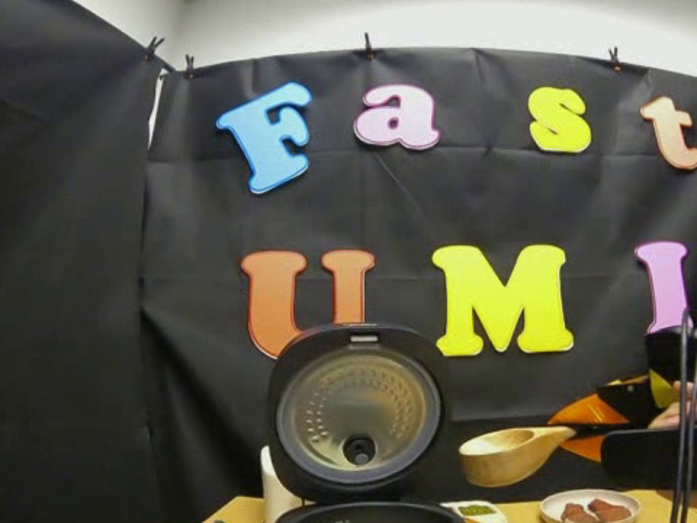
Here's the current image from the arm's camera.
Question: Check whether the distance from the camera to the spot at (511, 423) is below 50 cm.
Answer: Nope.

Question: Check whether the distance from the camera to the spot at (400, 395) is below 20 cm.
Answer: Nope.

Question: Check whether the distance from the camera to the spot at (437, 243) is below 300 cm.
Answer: Yep.

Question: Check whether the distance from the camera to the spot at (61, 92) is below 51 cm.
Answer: Nope.

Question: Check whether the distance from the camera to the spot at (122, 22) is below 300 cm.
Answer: Yep.

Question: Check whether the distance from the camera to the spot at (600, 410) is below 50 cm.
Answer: Yep.

